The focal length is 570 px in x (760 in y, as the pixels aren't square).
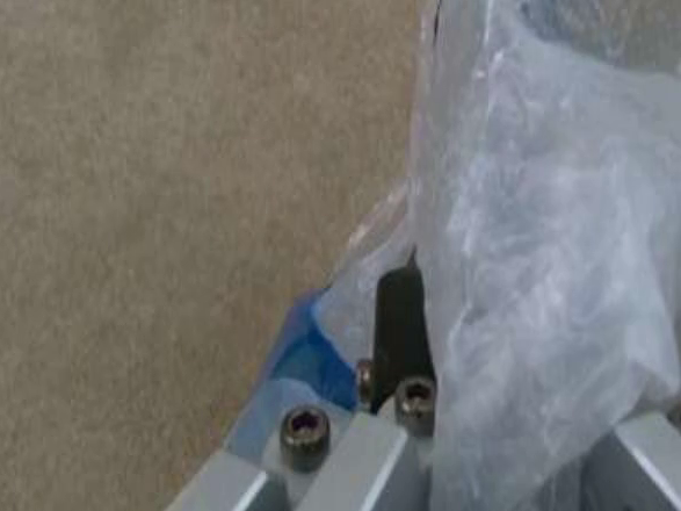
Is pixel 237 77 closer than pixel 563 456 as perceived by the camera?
No

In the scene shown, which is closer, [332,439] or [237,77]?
[332,439]

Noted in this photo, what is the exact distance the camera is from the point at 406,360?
0.368 ft

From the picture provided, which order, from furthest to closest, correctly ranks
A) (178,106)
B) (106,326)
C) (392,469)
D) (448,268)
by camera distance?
(178,106)
(106,326)
(448,268)
(392,469)

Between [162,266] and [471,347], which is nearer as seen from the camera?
[471,347]

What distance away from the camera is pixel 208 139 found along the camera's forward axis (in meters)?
0.473

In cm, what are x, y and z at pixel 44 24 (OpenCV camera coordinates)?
(-24.1, -14.2, 49.7)

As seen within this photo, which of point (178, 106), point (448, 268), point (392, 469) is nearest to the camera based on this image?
point (392, 469)

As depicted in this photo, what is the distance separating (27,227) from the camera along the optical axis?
0.424 meters

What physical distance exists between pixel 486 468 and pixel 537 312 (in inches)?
0.82

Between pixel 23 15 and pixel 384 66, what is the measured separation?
30.3cm

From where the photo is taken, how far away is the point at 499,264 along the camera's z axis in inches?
3.83

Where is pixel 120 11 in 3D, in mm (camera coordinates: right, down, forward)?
(-188, -158, 514)

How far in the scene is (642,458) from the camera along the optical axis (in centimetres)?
7.9

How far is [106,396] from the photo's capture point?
38.5cm

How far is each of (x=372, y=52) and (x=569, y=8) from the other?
438mm

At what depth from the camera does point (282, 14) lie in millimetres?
541

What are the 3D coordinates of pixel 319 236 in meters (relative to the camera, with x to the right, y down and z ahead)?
(-0.015, -0.011, 0.452)

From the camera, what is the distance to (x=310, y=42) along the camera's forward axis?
53.1cm

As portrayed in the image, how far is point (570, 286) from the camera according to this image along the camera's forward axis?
91mm

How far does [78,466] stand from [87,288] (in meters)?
0.093

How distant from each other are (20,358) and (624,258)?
393 mm

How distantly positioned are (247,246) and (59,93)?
178mm
